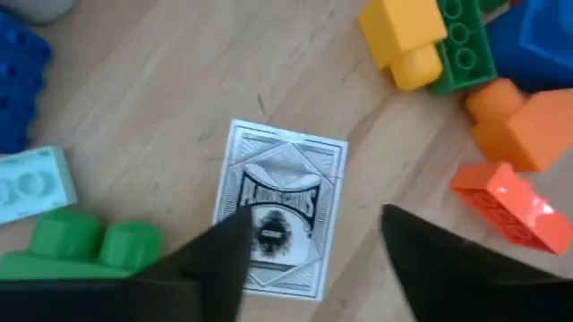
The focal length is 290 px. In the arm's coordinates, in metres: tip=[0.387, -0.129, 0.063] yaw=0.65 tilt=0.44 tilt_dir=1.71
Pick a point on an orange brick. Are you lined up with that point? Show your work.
Orange brick: at (496, 192)
Where the gripper would land: (287, 201)
Gap right in the image: about 0.118 m
Gap up in the image: about 0.003 m
Image right, in the arm's axes = (cos(yaw), sin(yaw)) = (cos(0.65), sin(0.65)) = (0.796, 0.605)
Image up, in the arm's axes = (-sin(yaw), cos(yaw)) = (-0.605, 0.796)
Move = gap right * image right + gap up * image up = 0.118 * (0.796, 0.605) + 0.003 * (-0.605, 0.796) = (0.092, 0.074) m
New position = tip + move = (0.387, -0.129) + (0.092, 0.074) = (0.479, -0.055) m
Distance to move = sqrt(0.092^2 + 0.074^2) = 0.118 m
Lined up (within 0.02 m)? 0.118 >= 0.02, so no
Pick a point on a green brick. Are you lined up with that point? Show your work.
Green brick: at (76, 249)
Where the gripper would land: (287, 201)
Gap right in the image: about -0.104 m
Gap up in the image: about -0.021 m
Image right, in the arm's axes = (cos(yaw), sin(yaw)) = (cos(0.65), sin(0.65)) = (0.796, 0.605)
Image up, in the arm's axes = (-sin(yaw), cos(yaw)) = (-0.605, 0.796)
Move = gap right * image right + gap up * image up = -0.104 * (0.796, 0.605) + (-0.021) * (-0.605, 0.796) = (-0.070, -0.080) m
New position = tip + move = (0.387, -0.129) + (-0.070, -0.080) = (0.317, -0.209) m
Distance to move = sqrt((-0.070)^2 + (-0.080)^2) = 0.106 m
Lined up (within 0.02 m)? 0.106 >= 0.02, so no
